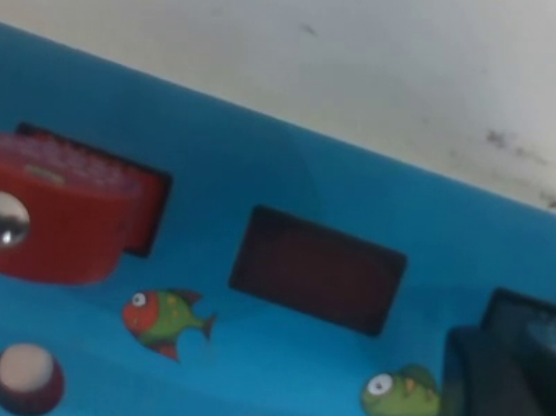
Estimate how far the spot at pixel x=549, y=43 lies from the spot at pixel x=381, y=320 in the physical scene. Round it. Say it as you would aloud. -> five centimetres
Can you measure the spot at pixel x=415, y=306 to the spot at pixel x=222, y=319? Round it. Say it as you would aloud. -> three centimetres
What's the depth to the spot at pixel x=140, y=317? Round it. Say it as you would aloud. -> fourteen centimetres
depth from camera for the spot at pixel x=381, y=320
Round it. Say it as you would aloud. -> fourteen centimetres
